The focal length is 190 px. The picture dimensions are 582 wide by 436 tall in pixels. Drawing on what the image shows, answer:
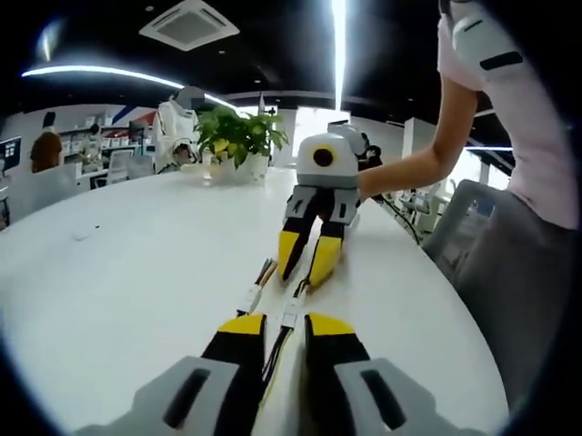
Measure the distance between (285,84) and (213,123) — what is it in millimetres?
4346

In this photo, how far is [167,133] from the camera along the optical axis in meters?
1.068

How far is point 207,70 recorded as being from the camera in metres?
2.860

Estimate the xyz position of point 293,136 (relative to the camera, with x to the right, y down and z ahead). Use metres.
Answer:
(0.104, -2.536, 5.113)

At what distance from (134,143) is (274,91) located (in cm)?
367.6

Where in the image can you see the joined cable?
(291, 313)

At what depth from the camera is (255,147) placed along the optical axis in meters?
0.663

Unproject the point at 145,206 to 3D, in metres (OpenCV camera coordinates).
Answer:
(-0.348, -0.044, 0.365)

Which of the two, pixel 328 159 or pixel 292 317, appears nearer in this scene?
pixel 292 317

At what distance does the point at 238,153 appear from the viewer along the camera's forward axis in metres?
0.616

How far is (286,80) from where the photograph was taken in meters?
3.510

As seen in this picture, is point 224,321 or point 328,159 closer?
point 224,321

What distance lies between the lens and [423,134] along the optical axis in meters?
3.627

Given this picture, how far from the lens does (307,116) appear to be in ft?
16.070

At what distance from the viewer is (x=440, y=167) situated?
11.58 inches

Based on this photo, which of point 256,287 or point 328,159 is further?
point 328,159

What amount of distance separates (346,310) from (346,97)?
17.139 feet

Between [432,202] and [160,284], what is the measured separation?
4.004 meters

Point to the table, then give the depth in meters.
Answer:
[136, 263], 0.171 meters
